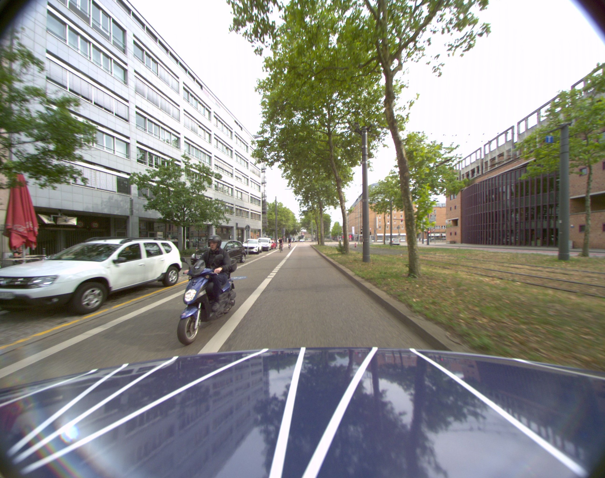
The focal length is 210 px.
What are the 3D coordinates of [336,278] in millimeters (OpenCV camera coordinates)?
(1328, 1497, 8569)

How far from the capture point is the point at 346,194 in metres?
42.0

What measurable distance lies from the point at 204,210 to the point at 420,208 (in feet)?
57.6

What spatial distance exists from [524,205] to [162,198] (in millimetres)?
46371

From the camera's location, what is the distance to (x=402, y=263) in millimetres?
12434

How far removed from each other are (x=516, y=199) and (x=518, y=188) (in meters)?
1.54

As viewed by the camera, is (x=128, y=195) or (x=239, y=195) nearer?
(x=128, y=195)

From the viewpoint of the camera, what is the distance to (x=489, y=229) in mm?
36578

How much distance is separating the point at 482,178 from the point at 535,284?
4822cm

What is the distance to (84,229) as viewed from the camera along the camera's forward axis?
18.2 m

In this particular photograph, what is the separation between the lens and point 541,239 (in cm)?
2949

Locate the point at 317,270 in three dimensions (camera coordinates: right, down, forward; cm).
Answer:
(70, 148, 1090)

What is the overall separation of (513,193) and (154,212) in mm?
48618

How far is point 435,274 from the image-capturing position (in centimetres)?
814

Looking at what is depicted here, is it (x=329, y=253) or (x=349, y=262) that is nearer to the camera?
(x=349, y=262)

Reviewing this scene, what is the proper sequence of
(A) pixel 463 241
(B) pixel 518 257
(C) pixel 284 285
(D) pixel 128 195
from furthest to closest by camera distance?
(A) pixel 463 241 → (D) pixel 128 195 → (B) pixel 518 257 → (C) pixel 284 285

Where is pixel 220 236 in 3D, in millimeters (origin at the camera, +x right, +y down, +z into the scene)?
(-14506, -801, 36921)

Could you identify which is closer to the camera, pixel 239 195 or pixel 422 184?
pixel 422 184

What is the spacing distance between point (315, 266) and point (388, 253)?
37.3 ft

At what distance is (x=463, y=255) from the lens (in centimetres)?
1670

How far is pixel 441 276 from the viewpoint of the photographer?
7787mm

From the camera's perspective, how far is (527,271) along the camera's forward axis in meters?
9.58

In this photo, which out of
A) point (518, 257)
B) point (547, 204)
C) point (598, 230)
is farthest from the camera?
point (547, 204)
